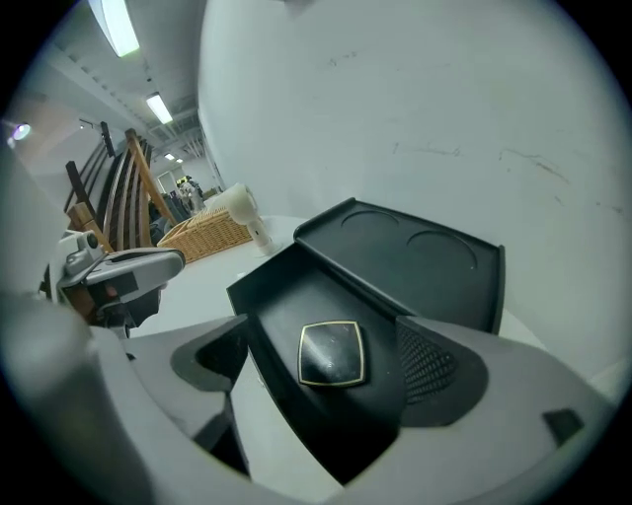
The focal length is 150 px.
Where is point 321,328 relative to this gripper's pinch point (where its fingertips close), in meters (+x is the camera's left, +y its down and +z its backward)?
(-0.011, 0.035, -0.046)

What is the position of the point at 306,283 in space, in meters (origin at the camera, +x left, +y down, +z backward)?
(0.018, 0.053, -0.227)

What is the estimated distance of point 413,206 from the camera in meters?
0.20

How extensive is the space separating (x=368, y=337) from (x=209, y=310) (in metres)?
0.26

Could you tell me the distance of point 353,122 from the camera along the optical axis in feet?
0.64

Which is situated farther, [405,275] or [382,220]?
[382,220]

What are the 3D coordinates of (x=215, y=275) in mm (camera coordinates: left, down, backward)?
(232, 60, -299)

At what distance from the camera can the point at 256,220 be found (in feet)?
0.89

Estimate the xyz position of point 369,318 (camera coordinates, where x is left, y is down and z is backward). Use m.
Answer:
(-0.063, 0.084, -0.166)

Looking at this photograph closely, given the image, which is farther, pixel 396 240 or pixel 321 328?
pixel 396 240

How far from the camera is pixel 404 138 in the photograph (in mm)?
154

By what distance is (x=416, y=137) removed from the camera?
0.466 feet

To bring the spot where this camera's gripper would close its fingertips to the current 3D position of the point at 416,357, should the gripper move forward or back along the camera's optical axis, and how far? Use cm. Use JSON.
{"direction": "back", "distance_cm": 4.9}

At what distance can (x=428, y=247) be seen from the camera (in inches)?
6.05

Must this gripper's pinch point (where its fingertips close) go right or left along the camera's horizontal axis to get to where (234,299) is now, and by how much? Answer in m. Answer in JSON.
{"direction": "left", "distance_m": 0.103}

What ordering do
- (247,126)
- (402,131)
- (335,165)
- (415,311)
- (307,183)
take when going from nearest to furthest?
(415,311) → (402,131) → (335,165) → (307,183) → (247,126)

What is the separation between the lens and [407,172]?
0.18m

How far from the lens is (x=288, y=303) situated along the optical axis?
20.7 centimetres

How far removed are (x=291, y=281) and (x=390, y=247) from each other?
6.01 inches

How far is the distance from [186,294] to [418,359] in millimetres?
414

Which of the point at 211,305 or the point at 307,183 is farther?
the point at 307,183

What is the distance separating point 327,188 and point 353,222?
6.25 inches

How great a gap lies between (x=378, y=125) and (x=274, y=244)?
1.010 ft

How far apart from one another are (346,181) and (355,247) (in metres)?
0.17

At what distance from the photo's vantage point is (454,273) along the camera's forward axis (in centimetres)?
12.0

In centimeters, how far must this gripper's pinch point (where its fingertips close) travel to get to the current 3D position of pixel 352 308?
9.4

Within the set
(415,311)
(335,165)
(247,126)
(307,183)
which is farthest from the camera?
(247,126)
